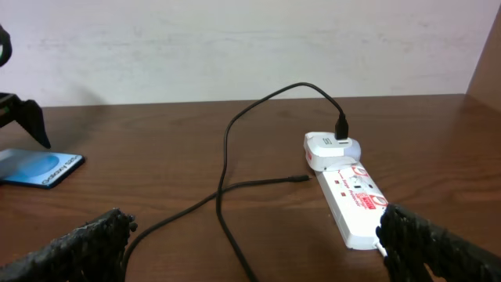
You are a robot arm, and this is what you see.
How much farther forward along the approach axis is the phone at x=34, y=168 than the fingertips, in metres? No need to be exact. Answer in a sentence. Only counting the approach direction, the phone at x=34, y=168 is forward of the fingertip plane by 0.26 metres.
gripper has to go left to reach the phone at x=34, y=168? yep
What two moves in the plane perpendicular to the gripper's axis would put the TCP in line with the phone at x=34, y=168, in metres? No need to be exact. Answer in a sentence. In the gripper's own frame, pointing the fingers straight at the phone at x=34, y=168 calls for a shift of 0.33 metres to the left and 0.13 metres down.
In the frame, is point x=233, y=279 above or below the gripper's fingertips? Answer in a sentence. In the frame, point x=233, y=279 is below the gripper's fingertips.
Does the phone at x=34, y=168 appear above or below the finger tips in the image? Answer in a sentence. In the image, the phone at x=34, y=168 is above the finger tips.
